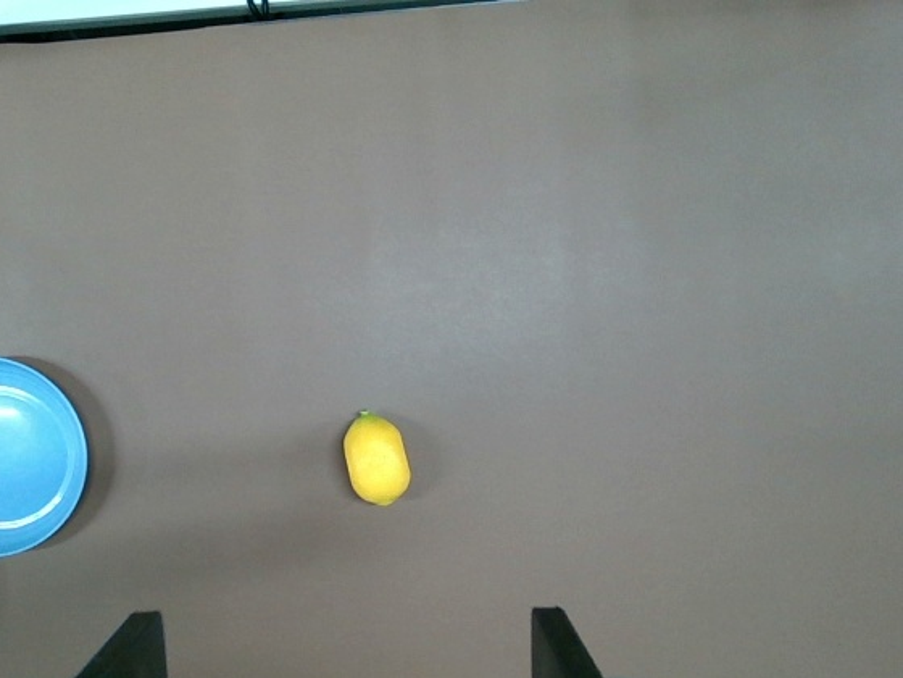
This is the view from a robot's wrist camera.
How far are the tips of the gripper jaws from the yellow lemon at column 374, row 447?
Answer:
around 412 mm
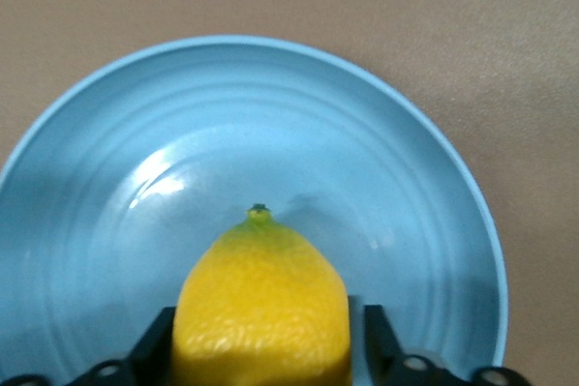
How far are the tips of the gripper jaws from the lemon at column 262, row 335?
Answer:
around 59 mm
